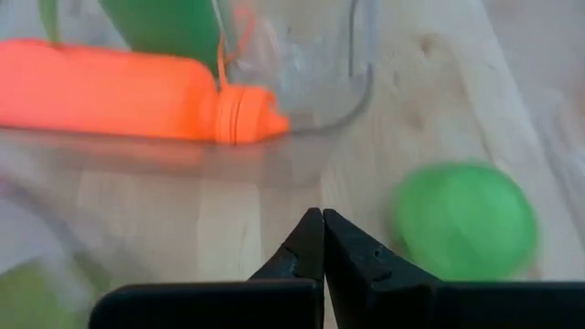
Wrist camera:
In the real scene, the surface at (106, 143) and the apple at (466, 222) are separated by 11 inches, point to point.
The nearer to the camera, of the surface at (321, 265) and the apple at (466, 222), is the surface at (321, 265).
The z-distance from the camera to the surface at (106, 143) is 10 inches.
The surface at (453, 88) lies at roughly 10 inches from the camera.
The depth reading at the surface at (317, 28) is 11 inches.
